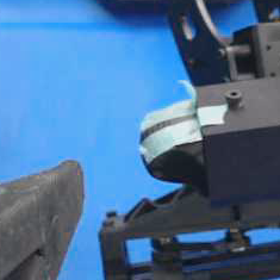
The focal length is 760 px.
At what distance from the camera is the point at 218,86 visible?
0.865 ft

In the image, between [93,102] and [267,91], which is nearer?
[267,91]

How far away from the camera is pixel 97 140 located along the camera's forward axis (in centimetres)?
52.0

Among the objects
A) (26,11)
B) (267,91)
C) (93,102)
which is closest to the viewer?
(267,91)

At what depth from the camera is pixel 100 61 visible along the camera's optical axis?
0.575 meters

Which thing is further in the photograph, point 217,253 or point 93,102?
point 93,102

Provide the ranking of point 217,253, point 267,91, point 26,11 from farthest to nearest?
point 26,11 → point 217,253 → point 267,91

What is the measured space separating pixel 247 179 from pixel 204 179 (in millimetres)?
18

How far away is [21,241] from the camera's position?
0.426 ft

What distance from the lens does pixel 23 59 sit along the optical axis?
57.9cm

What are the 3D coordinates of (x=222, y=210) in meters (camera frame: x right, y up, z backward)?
(0.031, -0.027, -0.285)

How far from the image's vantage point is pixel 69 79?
0.563m

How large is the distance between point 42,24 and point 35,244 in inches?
19.11

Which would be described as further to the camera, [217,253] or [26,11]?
[26,11]

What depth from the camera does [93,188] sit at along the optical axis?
0.491 meters

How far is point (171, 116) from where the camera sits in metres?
0.266

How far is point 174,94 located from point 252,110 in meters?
0.299

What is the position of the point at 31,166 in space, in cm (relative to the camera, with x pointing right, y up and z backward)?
(-7.1, -1.7, -50.6)

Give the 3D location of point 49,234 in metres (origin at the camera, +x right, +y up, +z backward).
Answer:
(-0.017, -0.018, -0.146)

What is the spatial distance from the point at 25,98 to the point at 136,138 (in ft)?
0.295

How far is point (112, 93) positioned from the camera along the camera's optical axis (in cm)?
55.1

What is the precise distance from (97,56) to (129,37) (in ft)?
0.108

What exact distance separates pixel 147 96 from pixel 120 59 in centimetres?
4.5
